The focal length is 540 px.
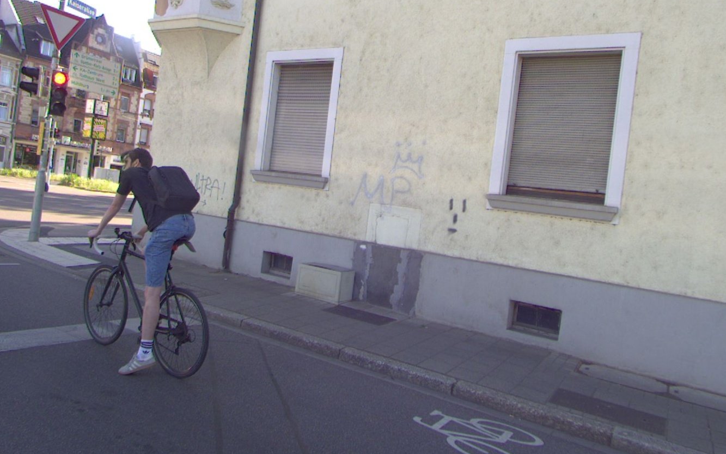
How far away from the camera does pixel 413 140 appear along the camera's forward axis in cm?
741

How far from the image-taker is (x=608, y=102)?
6297mm

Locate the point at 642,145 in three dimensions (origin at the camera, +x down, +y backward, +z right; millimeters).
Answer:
(-874, -5979, 3119)

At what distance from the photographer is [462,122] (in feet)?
23.1

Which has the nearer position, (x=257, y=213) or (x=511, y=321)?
(x=511, y=321)

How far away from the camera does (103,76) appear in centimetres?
1075

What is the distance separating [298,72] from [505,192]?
394 centimetres

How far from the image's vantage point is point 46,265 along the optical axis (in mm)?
8296

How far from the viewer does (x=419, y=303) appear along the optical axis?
7.20m

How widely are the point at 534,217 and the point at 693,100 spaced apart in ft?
6.71

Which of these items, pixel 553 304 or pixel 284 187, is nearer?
pixel 553 304

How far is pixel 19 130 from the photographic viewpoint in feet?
179

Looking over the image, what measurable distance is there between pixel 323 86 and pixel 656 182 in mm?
4880

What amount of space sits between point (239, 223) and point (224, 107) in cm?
202

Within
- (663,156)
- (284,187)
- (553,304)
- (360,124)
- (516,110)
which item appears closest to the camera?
(663,156)

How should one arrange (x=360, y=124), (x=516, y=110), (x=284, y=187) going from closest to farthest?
(x=516, y=110) < (x=360, y=124) < (x=284, y=187)

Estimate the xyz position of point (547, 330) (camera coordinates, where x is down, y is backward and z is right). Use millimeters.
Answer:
(1630, -8949, 3050)

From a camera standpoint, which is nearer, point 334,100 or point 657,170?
point 657,170

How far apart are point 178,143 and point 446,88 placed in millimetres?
5311

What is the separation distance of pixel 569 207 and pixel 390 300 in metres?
2.64

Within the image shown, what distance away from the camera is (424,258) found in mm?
7192

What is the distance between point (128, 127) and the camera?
64.8 metres

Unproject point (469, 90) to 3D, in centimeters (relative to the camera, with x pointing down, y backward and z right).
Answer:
(-173, -700, 140)
